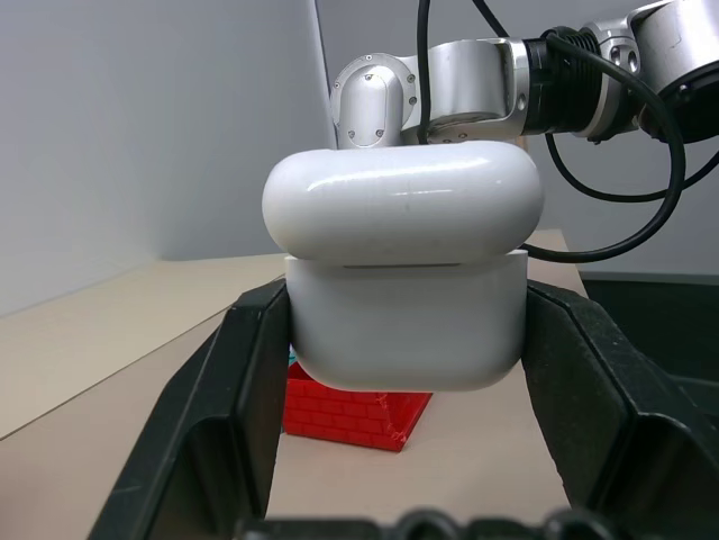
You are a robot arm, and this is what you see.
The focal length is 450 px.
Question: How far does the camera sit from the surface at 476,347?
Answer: I'd estimate 0.087 metres.

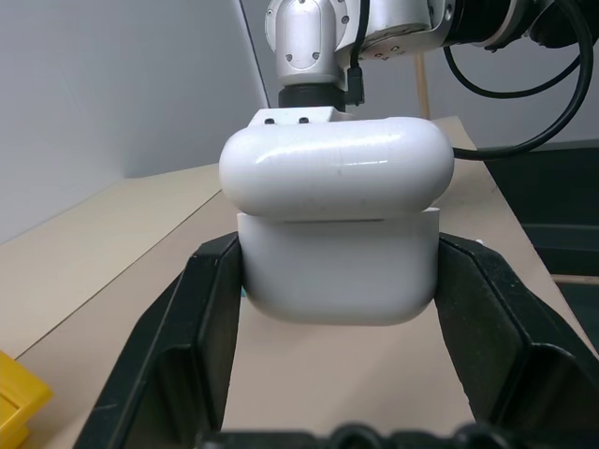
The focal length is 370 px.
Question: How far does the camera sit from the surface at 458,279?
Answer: I'd estimate 0.081 metres.

